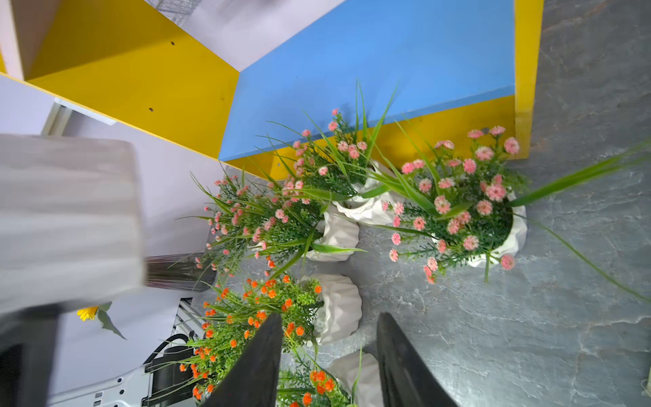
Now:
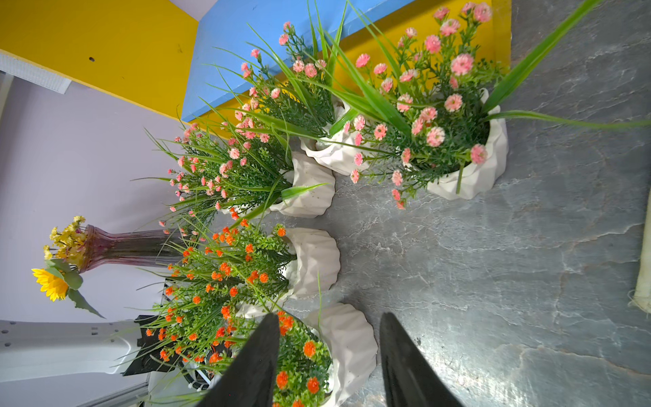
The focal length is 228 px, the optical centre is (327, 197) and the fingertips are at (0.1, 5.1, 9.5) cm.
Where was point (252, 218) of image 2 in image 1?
[287, 268]
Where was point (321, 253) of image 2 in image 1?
[347, 302]
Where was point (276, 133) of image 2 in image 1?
[320, 200]
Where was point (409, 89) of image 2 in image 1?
[446, 192]
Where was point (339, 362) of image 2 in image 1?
out of view
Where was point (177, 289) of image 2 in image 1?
[215, 330]
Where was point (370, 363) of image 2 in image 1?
out of view
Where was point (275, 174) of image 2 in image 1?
[310, 227]
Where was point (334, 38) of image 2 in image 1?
[375, 125]
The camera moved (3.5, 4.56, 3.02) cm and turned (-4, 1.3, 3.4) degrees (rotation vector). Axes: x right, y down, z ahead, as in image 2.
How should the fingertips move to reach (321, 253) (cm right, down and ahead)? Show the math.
Match in image 1: (347, 302)
Lens distortion: small, but non-square pixels can throw off triangulation
Depth by eye ~ 30.4 cm
Right of the camera ~ -0.7 cm
Down from the camera ~ 6.9 cm
Offset = (right, down, depth) - fingertips = (-0.7, 6.9, 30.4) - (0.1, 5.1, 9.5) = (-0.8, 1.8, 20.9) cm
If I closed now, would that point be between the fingertips? no
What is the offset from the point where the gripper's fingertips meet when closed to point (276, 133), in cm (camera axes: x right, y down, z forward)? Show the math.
Match in image 1: (320, 200)
Lens distortion: small, but non-square pixels can throw off triangulation
Depth by eye ~ 22.6 cm
Right of the camera ~ -5.0 cm
Down from the camera ~ -6.0 cm
Offset = (right, down, depth) - fingertips = (-5.0, -6.0, 22.6) - (0.1, 5.1, 9.5) = (-5.1, -11.1, 13.1) cm
If I closed now, would that point be between the fingertips? no
